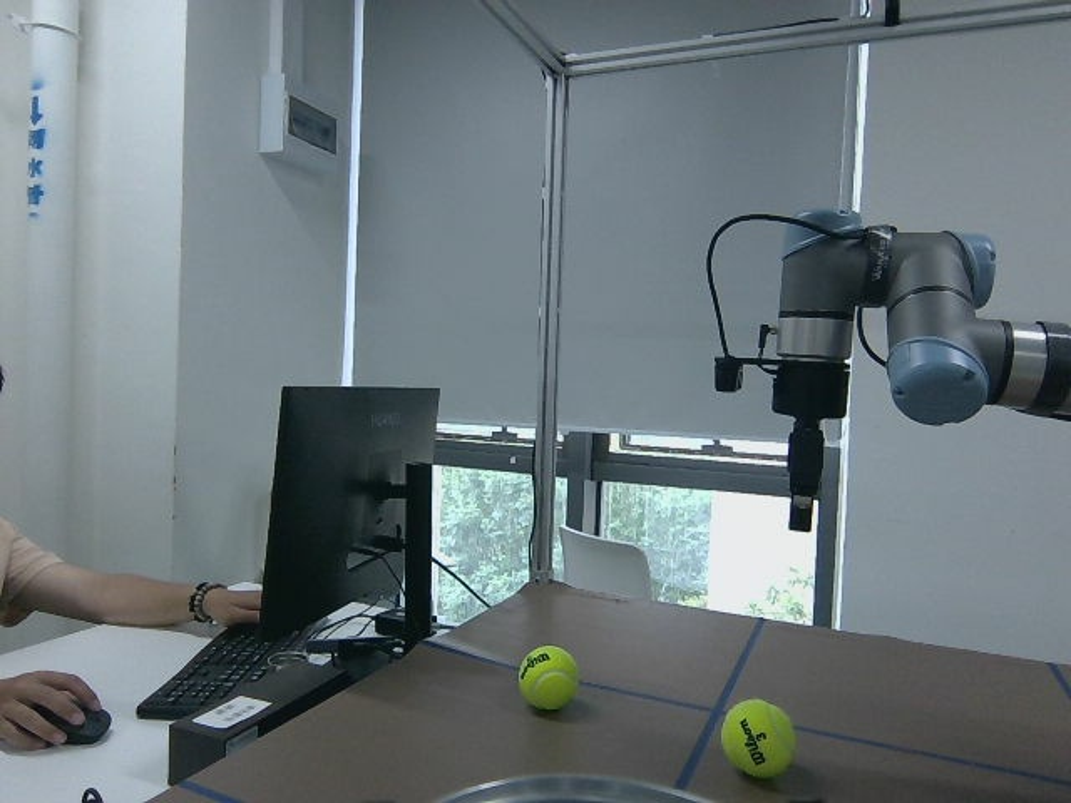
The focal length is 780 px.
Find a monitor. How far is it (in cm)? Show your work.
Pixel: (343, 544)
Edge pixels: (346, 602), (354, 386)
Span in the image = √((354 − 346)² + (602 − 386)²) = 216 px
Real span ≈ 31.1 cm
Distance from the camera = focal length × real span ÷ span in the image = 780 × 31.1 ÷ 216 = 112.3 cm
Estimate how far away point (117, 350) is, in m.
2.082
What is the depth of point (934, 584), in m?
2.135
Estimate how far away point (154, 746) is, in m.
0.944
